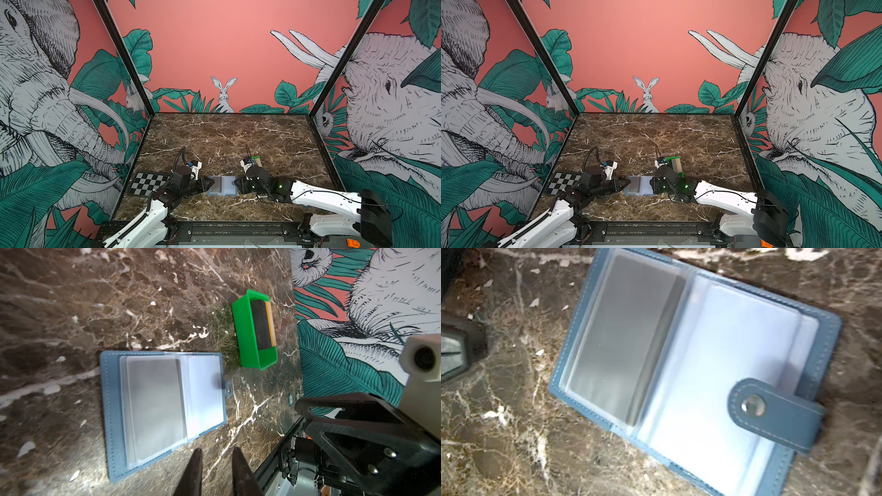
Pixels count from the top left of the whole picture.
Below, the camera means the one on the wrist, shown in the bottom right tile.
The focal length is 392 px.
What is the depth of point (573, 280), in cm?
27.5
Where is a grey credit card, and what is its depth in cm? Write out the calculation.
Location: (623, 327)
Opposite edges: (598, 409), (650, 260)
Span in pixels = sqrt((650 - 598)^2 + (409 - 260)^2) = 158 px
Actual span: about 9.0 cm
Depth = focal length * actual span / span in pixels = 392 * 9.0 / 158 = 22.3 cm
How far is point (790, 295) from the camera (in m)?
0.21
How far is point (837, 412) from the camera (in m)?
0.19
